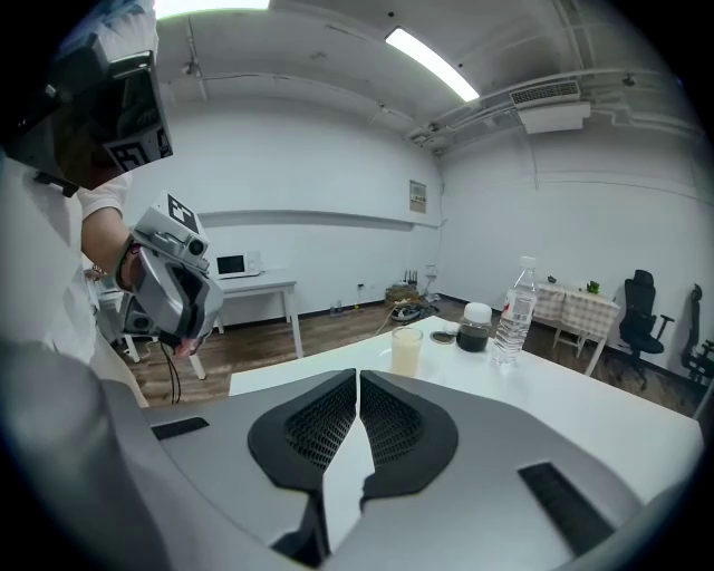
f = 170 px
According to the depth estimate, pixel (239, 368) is one hundred twenty-six centimetres from the camera.
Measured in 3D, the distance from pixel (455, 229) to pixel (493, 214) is seventy-six centimetres.
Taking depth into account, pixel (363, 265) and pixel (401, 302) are eighty-three centimetres apart.
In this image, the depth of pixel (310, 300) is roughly two hundred thirty-four centimetres.
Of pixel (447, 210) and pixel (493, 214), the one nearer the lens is pixel (493, 214).
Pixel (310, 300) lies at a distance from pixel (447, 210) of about three hundred two centimetres.
